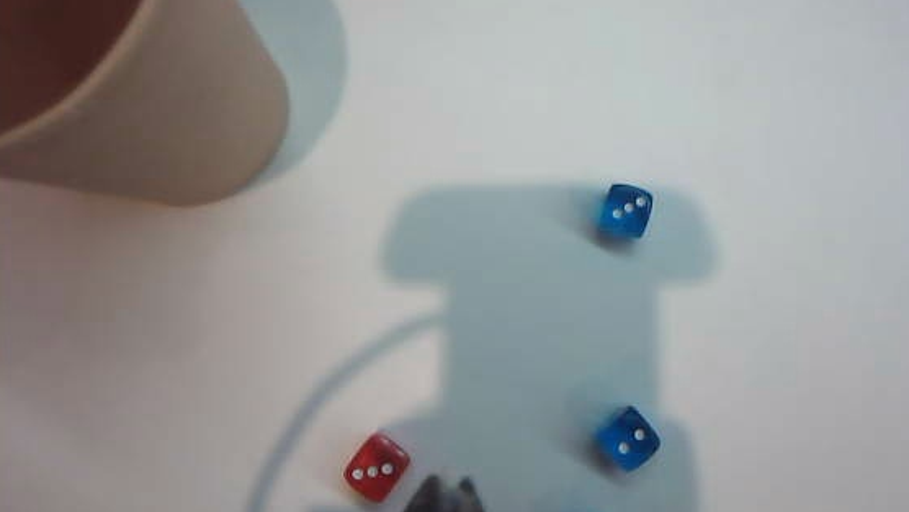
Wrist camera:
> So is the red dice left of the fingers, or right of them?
left
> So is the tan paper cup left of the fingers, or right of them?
left
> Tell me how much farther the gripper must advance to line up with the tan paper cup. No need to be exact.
around 5 centimetres
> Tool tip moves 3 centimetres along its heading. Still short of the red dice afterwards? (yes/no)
yes
